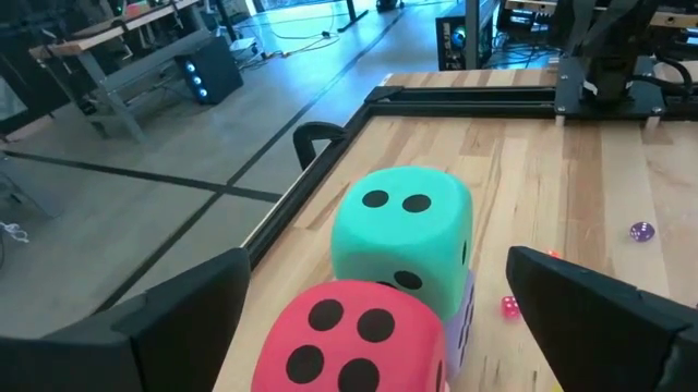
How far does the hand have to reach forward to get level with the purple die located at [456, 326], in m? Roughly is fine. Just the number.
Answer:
0.10
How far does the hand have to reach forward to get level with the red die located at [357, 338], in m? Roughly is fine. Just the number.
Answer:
0.03
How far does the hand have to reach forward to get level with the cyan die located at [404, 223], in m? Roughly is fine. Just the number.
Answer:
0.09
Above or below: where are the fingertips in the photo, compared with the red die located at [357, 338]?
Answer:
above
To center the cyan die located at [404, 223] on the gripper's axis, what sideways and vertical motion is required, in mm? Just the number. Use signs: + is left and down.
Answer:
-20, 29
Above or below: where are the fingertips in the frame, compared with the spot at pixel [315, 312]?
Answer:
above
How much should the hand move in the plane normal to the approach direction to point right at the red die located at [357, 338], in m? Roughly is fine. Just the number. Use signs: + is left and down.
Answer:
0.01, 0.06
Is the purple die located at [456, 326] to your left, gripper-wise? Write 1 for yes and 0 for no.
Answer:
0
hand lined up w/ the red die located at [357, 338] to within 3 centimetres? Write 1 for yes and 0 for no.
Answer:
0
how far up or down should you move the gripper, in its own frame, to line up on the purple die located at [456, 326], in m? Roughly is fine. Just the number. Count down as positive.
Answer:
0.11
